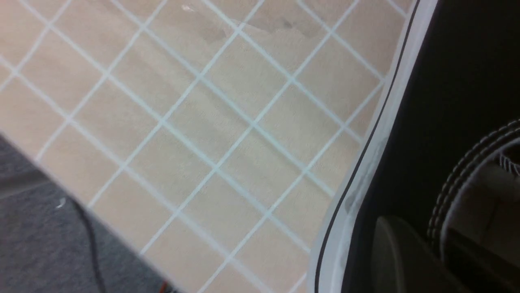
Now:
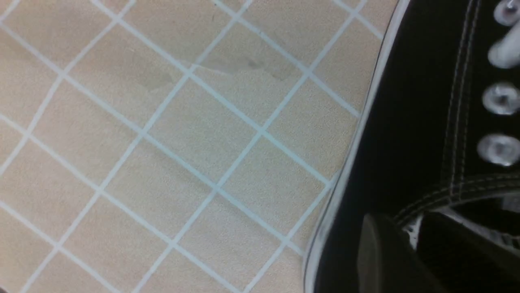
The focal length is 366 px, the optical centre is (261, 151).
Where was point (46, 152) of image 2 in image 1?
[123, 88]
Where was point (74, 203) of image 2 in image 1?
[143, 129]
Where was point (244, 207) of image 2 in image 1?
[275, 140]
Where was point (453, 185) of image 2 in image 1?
moved
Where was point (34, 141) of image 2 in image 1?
[111, 79]
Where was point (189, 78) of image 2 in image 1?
[238, 34]
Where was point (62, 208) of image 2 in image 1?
[133, 133]
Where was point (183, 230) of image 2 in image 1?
[225, 155]
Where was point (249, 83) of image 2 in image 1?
[284, 39]
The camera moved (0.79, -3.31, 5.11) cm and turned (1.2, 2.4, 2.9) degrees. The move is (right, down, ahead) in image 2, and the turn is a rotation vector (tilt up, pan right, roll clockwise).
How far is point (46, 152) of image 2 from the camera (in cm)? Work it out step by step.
Same point in image 1: (123, 88)
Lens distortion: small
With the camera's turn undone = (123, 88) rotated by (-1.2, -2.4, -2.9) degrees = (103, 102)
Parallax in x = 103 - 46 = 57 px
Pixels from centre = 103 - 261 = -158 px
Depth = (focal length * move right - pixels from centre * move ahead) / parallax = (366 * 0.79 - (-158) * 5.11) / 57 = (289.14 - (-807.38)) / 57 = 1096.52 / 57 = 19.2 cm
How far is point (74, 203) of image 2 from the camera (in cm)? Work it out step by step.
Same point in image 1: (143, 129)
Lens distortion: small
With the camera's turn undone = (143, 129) rotated by (-1.2, -2.4, -2.9) degrees = (125, 143)
Parallax in y = 143 - 203 = -60 px
Pixels from centre = 143 - 151 = -8 px
Depth = (focal length * move down - pixels from centre * move ahead) / parallax = (366 * (-3.31) - (-8) * 5.11) / (-60) = (-1211.46 - (-40.88)) / (-60) = -1170.58 / (-60) = 19.5 cm
